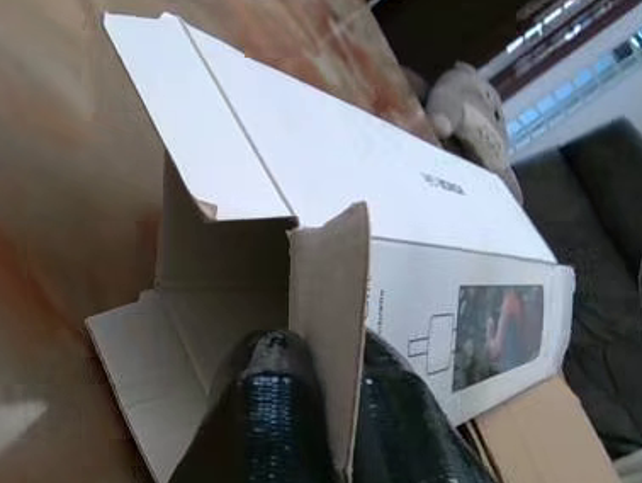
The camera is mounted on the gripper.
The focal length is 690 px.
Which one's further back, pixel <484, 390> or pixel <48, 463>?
Pixel <484, 390>
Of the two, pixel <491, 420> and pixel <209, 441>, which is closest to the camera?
Pixel <209, 441>
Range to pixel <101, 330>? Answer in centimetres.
13.8 cm
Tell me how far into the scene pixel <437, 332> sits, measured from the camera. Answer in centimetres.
19.0 cm
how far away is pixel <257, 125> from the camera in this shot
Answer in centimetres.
15.6 cm
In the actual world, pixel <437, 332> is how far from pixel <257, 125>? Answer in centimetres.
7.7 cm
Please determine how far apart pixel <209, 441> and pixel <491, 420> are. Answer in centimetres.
20.1 cm
